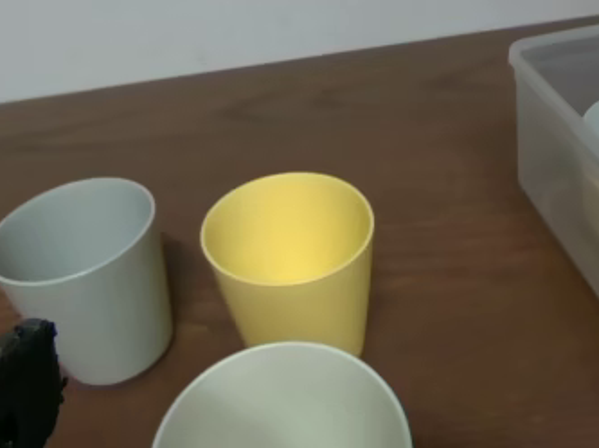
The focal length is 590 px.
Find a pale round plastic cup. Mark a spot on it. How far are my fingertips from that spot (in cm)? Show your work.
Where the fingertips would meet: at (320, 346), depth ≈ 9.5 cm
Pale round plastic cup: at (72, 252), depth ≈ 30.6 cm
Ahead = object depth − fingertip depth = 30.6 − 9.5 = 21.1 cm
Right of the fingertips ≈ -13.2 cm
Down from the fingertips ≈ 2.6 cm
Distance = √(ahead² + right² + down²) = √(21.1² + (-13.2)² + 2.6²) = 25.0 cm
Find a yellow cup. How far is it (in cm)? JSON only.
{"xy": [288, 227], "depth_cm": 29.9}
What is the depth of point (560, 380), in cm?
27.2
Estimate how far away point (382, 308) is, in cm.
32.0
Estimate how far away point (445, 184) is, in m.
0.406
